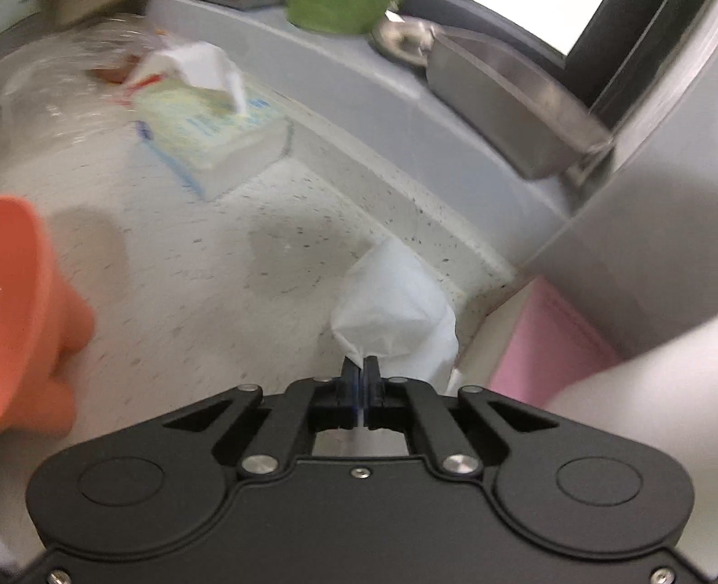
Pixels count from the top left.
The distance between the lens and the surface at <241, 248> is 22.7 centimeters.
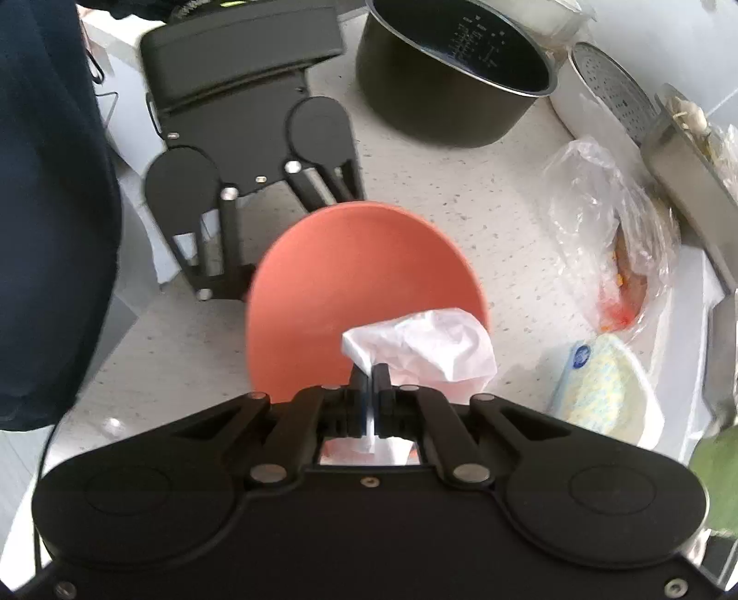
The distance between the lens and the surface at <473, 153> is 34.2 centimeters.
